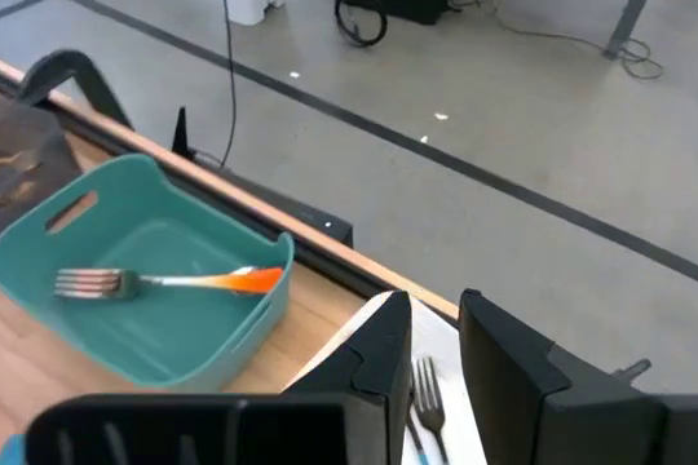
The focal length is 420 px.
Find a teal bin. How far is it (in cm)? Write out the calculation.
Location: (176, 337)
Opposite edges: (35, 208), (262, 339)
Size in pixels = sqrt((262 - 35)^2 + (339 - 208)^2) = 262 px
True size ≈ 21.1 cm
Depth = focal length * true size / size in pixels = 420 * 21.1 / 262 = 33.8 cm
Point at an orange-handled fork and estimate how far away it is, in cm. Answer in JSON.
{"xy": [82, 283], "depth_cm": 36.4}
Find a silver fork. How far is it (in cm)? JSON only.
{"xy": [429, 407], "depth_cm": 33.4}
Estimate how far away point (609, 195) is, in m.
1.680
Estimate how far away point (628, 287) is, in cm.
142.9
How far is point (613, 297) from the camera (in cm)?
140.0
